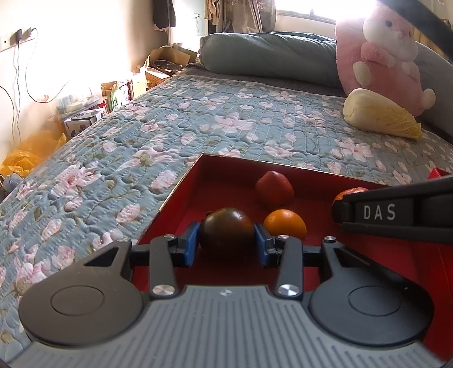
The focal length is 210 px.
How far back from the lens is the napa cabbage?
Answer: 31.5 cm
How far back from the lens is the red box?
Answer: 17.5 cm
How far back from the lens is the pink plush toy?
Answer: 36.3 cm
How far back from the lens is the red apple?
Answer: 17.9 cm
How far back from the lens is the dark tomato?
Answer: 12.9 cm
